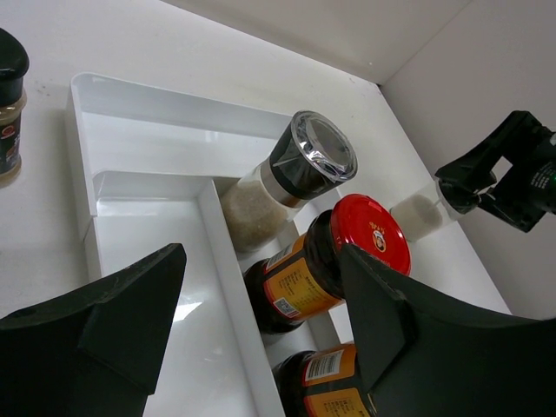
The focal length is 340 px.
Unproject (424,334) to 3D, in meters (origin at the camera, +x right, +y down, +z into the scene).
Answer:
(0.031, 0.024, 0.068)

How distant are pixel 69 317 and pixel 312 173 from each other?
7.23 inches

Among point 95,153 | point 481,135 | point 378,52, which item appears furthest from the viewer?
point 378,52

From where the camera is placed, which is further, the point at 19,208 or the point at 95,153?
the point at 95,153

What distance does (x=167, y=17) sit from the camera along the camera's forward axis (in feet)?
1.481

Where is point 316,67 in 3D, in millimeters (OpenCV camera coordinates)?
(87, -281, 650)

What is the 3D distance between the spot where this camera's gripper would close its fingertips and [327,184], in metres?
0.107

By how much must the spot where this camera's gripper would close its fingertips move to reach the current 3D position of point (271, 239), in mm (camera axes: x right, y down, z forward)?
(5, 7, 165)

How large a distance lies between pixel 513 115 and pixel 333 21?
385 mm

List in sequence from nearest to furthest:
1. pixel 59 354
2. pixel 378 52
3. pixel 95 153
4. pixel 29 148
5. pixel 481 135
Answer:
pixel 59 354, pixel 29 148, pixel 95 153, pixel 481 135, pixel 378 52

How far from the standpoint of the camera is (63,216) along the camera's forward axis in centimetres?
25.0

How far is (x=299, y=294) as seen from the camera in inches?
9.29

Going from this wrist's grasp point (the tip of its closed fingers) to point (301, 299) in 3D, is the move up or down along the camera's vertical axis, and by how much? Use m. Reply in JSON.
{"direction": "down", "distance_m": 0.043}

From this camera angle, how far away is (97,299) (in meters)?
0.084

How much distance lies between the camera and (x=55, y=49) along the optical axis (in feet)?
1.056

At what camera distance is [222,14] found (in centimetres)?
55.5

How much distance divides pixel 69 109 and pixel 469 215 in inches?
28.48

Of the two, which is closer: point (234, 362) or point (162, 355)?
point (162, 355)

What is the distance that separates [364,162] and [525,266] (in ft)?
1.237

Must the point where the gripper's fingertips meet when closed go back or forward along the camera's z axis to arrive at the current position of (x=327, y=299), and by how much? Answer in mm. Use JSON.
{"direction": "forward", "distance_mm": 75}

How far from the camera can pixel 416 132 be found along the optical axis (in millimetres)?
782

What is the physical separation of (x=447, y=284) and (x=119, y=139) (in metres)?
0.497

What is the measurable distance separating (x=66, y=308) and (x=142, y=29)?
1.411ft

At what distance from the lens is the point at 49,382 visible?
0.203 ft

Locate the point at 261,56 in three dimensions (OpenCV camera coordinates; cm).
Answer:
(-1.7, -25.4, 54.5)

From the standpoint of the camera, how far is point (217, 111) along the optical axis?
367 millimetres
